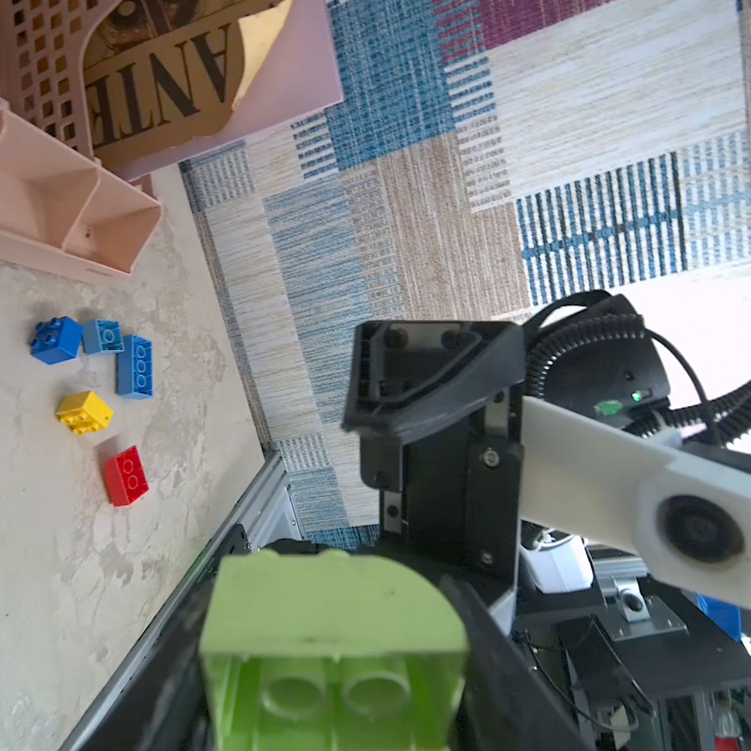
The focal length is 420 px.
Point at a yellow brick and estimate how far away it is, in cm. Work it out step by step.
Position in the image: (82, 413)
Endpoints: (66, 397), (101, 429)
Span in the image = √((101 − 66)² + (429 − 397)²) = 47 px
Real span ≈ 4.1 cm
Depth = focal length × real span ÷ span in the image = 420 × 4.1 ÷ 47 = 36.6 cm
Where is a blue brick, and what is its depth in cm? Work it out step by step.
Position in the image: (136, 358)
Endpoints: (134, 335), (134, 398)
Span in the image = 398 − 335 = 63 px
Real span ≈ 6.6 cm
Depth = focal length × real span ÷ span in the image = 420 × 6.6 ÷ 63 = 44.0 cm
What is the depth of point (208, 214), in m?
0.753
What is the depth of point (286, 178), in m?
0.707
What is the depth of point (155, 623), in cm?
44.2
